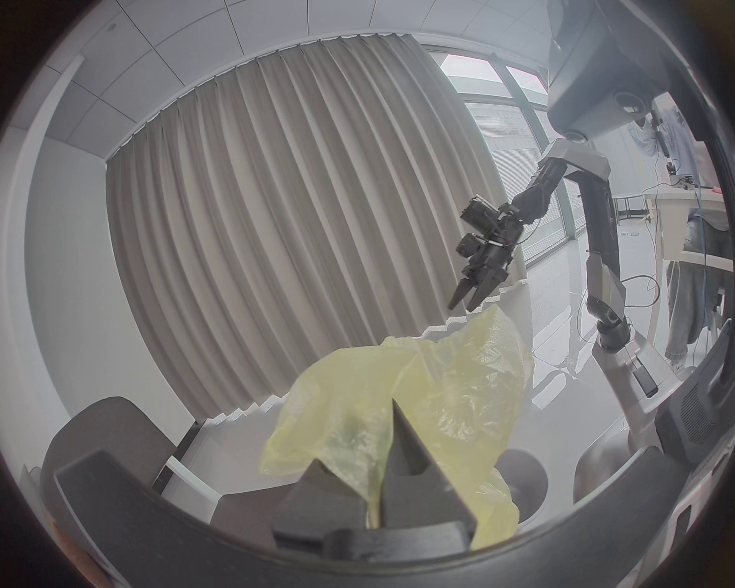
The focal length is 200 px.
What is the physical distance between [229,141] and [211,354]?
1.549 meters

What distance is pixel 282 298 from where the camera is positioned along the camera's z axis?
4.263 feet

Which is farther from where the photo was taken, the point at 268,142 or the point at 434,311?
the point at 434,311

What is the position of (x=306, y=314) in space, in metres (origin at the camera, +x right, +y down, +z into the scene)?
(-0.437, 0.132, 1.360)

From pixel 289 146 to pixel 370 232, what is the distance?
0.799 m

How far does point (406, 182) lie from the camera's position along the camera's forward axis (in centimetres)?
127.0

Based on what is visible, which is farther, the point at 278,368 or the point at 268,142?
the point at 278,368

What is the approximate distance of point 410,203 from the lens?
4.321ft

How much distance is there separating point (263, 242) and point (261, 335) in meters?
0.682

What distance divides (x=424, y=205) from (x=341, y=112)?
0.911 meters

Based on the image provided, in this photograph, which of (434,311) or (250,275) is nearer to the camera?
(250,275)

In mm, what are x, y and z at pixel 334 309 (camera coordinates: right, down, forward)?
(-233, 102, 1379)

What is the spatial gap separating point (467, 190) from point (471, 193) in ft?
0.110

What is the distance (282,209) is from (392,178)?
2.484 ft

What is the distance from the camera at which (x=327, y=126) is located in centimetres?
108.5

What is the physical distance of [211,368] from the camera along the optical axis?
1280 millimetres

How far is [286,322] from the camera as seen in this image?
4.486ft

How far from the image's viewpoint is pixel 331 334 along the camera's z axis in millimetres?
1442

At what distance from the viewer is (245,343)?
4.268 ft

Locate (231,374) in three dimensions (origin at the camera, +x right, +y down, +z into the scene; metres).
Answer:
(-1.096, 0.634, 1.333)

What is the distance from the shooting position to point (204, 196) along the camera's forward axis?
1.046 metres
